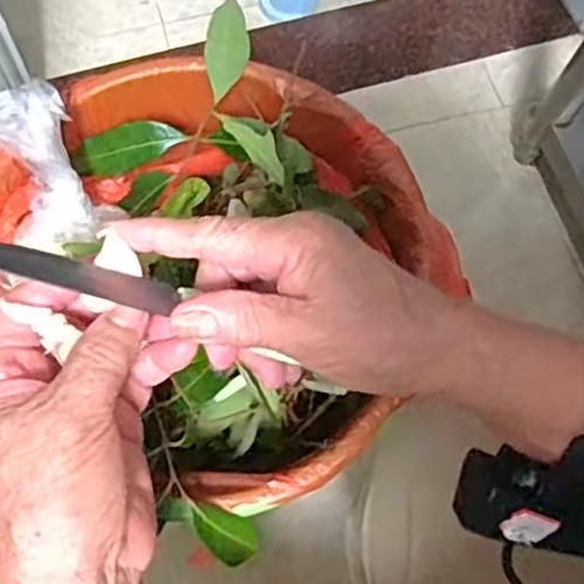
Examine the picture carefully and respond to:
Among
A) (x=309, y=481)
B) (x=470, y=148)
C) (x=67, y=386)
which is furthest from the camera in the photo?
(x=470, y=148)

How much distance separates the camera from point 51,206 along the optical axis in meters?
0.475

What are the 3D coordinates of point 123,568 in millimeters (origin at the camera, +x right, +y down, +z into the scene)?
(-62, 99, 279)

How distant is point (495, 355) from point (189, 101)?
1.121 ft

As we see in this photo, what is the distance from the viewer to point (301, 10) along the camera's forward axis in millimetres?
1020

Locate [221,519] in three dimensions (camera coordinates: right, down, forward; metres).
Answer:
(-0.040, 0.125, 0.427)

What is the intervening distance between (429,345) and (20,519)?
159 millimetres

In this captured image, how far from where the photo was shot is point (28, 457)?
0.263 m

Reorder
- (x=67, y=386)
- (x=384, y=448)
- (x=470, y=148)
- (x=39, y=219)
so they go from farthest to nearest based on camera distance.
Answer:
1. (x=470, y=148)
2. (x=384, y=448)
3. (x=39, y=219)
4. (x=67, y=386)

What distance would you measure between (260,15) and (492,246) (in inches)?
19.54

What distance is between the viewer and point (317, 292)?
0.939ft

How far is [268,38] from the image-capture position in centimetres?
95.7

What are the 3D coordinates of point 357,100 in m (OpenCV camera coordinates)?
(0.084, -0.246, 0.927)

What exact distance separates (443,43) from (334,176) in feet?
1.712

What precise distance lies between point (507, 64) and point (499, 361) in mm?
762

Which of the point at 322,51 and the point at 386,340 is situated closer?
the point at 386,340

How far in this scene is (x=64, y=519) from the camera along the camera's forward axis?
0.849 ft

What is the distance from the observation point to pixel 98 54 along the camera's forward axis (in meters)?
1.010

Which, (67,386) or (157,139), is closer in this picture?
(67,386)

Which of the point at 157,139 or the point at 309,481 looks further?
the point at 157,139

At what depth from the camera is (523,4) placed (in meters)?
0.982

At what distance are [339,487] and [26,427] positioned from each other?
53.7 cm

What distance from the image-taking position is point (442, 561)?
1.604 feet
